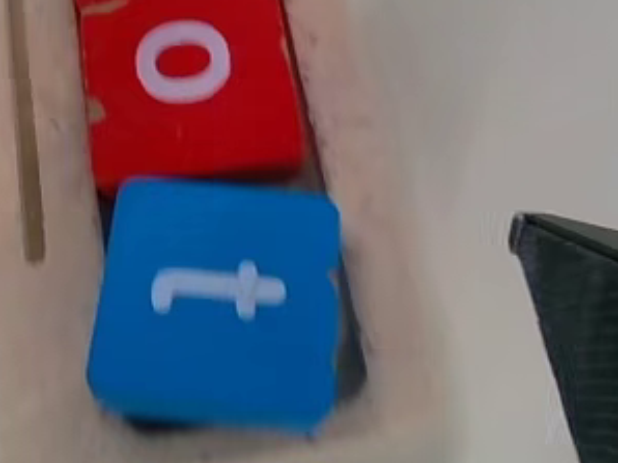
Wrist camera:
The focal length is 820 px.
The blue block at (216, 324) width?
a. 3 cm
b. 5 cm
c. 17 cm
d. 10 cm
Answer:
a
